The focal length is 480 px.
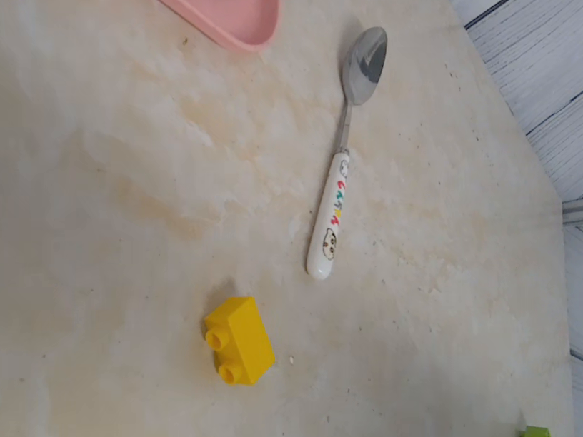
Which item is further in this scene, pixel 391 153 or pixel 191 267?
pixel 391 153

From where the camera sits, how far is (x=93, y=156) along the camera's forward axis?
6.82 inches

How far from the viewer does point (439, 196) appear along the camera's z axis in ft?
1.527

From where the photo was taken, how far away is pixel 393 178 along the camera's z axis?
394mm

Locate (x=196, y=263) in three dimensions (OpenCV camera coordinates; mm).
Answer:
(-43, 19, 211)

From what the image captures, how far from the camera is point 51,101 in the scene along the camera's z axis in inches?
6.33

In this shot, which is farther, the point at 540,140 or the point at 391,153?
the point at 540,140

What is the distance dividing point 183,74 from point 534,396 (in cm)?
58.5

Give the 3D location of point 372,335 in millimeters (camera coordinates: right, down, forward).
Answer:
(49, 73, 333)

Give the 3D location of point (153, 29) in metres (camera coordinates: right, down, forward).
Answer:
(-0.061, -0.078, 0.207)

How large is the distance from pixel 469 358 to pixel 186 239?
0.344 meters

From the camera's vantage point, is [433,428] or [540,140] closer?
[433,428]

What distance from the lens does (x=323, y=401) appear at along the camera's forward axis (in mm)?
277

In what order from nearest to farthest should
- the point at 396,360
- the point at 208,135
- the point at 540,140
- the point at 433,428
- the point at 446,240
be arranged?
the point at 208,135, the point at 396,360, the point at 433,428, the point at 446,240, the point at 540,140

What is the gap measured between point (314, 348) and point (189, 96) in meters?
0.147

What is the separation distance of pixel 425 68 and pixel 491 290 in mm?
221

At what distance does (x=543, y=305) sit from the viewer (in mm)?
721

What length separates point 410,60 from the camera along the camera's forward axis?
1.488 ft

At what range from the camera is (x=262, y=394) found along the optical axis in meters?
0.237

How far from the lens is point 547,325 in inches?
28.58

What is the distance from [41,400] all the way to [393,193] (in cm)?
30.0

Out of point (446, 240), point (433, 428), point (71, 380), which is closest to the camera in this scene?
point (71, 380)

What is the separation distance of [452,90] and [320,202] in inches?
11.66
